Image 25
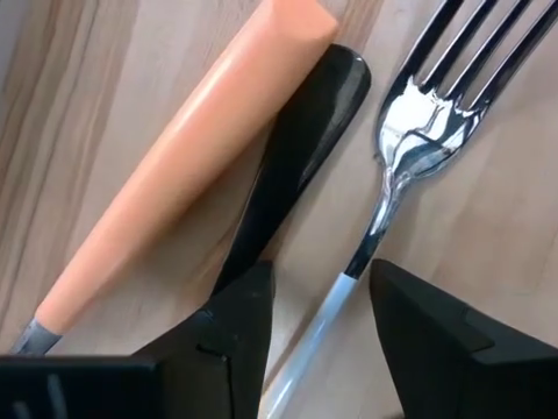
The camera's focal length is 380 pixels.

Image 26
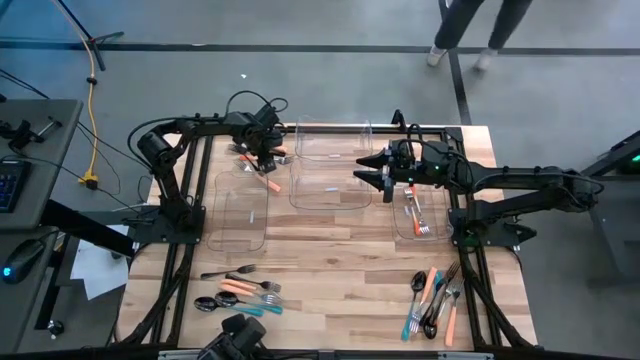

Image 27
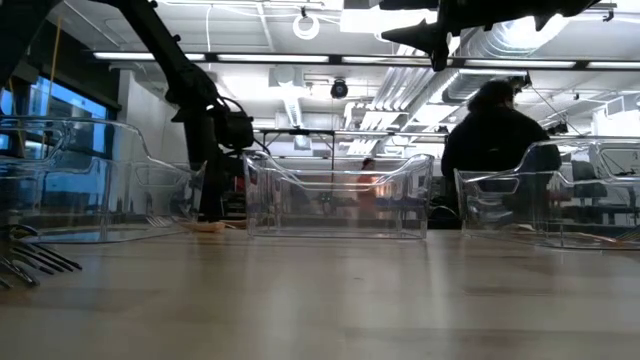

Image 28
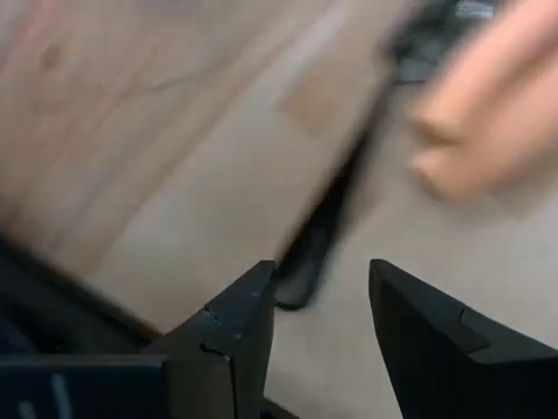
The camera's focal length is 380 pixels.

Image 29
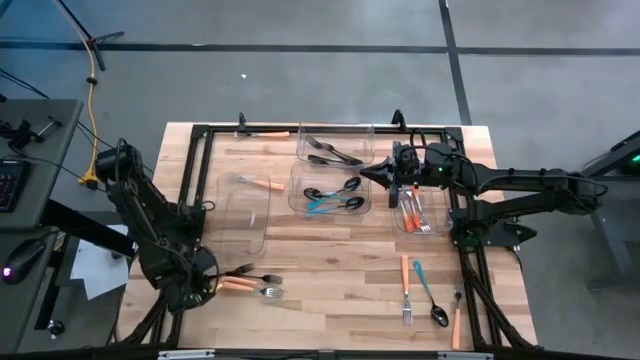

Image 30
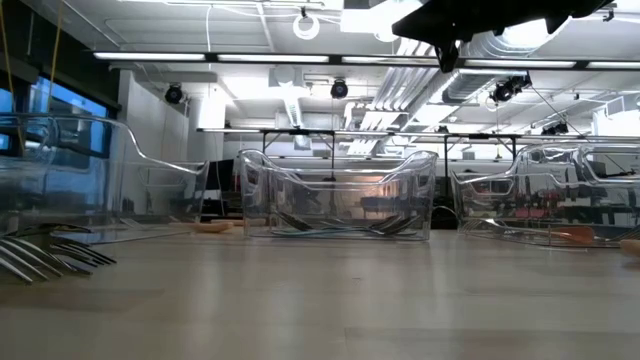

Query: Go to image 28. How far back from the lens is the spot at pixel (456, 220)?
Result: 12.5 centimetres
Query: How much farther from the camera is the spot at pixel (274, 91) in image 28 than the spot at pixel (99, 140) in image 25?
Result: 2.1 centimetres
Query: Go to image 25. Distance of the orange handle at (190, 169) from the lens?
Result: 8.2 centimetres
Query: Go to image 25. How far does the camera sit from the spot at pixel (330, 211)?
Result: 9.2 centimetres
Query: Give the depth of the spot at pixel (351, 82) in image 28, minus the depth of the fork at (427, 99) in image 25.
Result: 2.7 centimetres
